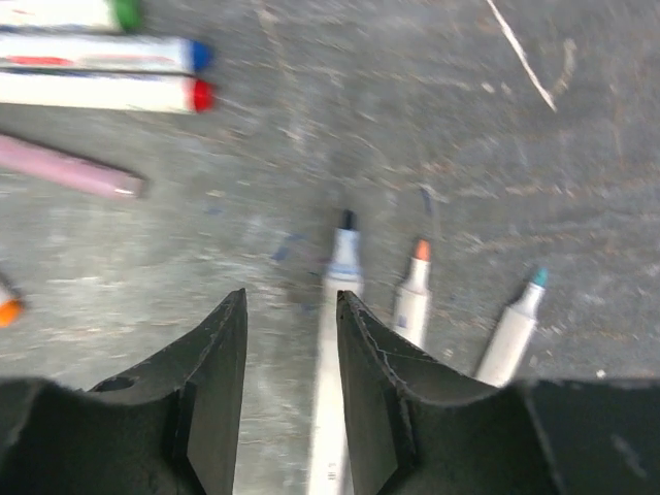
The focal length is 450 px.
> Verify: the point at x=160, y=103 has smaller depth from the camera than the pen at x=339, y=266.
yes
> So how far is the point at x=160, y=103 from the pen at x=339, y=266 in metres? Tell me briefly.
The distance is about 0.093 metres.
> What's the range from the camera to the point at x=435, y=74 in metres? Tell me briefly.
Depth: 0.175 metres.
> Answer this for the image: the point at x=395, y=305 closer to the camera than the point at x=54, y=59?
no
